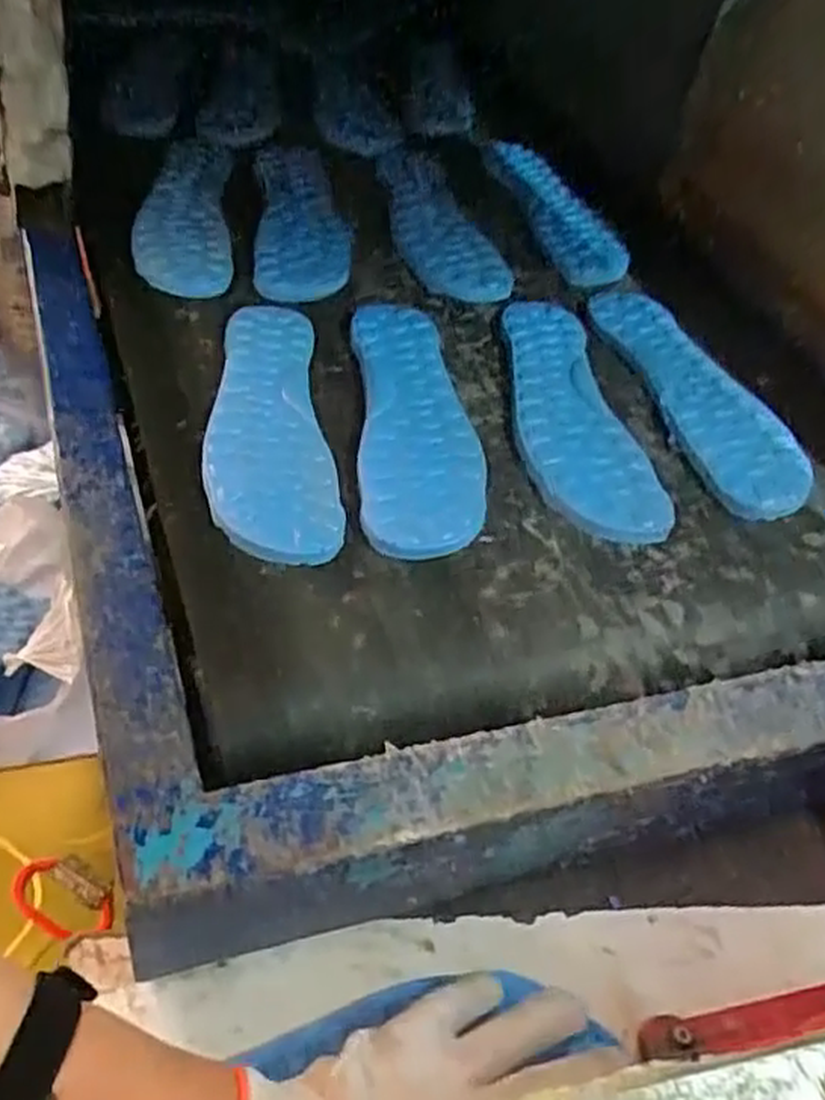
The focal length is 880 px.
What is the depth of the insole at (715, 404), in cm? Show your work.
Edges: (627, 290), (790, 516)
Physical size: about 20.5 cm
Size in pixels = sqrt((790 - 627)^2 + (516 - 290)^2) = 279 px
Depth = focal length * physical size / size in pixels = 880 * 20.5 / 279 = 64.7 cm
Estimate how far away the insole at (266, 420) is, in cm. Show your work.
Edges: (241, 307), (287, 566)
Physical size: about 17.2 cm
Size in pixels = sqrt((287 - 241)^2 + (566 - 307)^2) = 263 px
Depth = focal length * physical size / size in pixels = 880 * 17.2 / 263 = 57.6 cm
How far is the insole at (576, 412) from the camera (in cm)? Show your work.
Edges: (509, 304), (632, 545)
Physical size: about 18.9 cm
Size in pixels = sqrt((632 - 509)^2 + (545 - 304)^2) = 271 px
Depth = focal length * physical size / size in pixels = 880 * 18.9 / 271 = 61.4 cm
